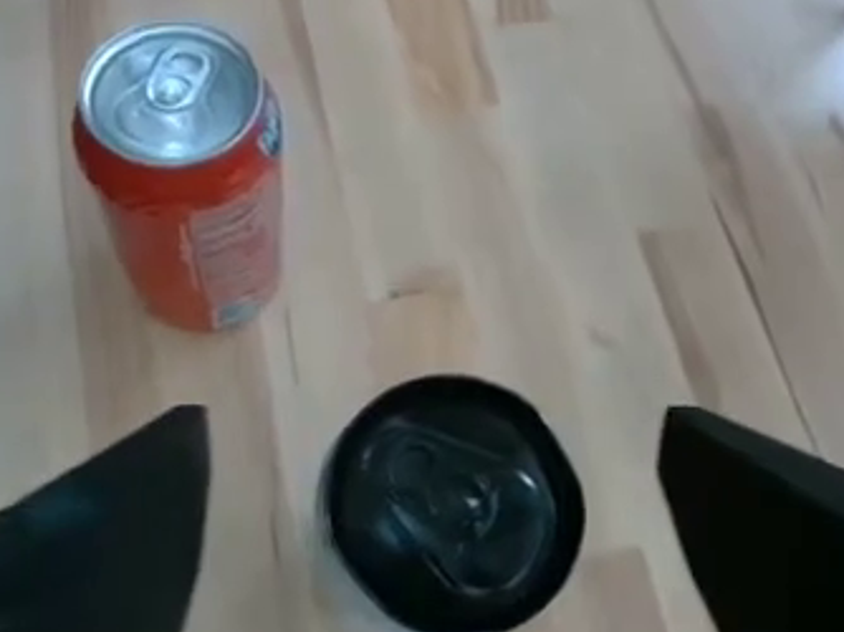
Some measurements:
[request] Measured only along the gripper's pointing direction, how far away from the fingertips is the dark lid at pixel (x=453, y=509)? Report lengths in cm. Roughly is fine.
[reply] 5 cm
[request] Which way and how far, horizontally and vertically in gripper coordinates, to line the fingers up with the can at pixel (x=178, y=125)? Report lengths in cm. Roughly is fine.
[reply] left 7 cm; up 2 cm
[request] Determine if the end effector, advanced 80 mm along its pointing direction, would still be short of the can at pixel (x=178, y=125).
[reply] yes
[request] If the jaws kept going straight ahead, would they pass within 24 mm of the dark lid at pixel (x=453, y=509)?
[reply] no
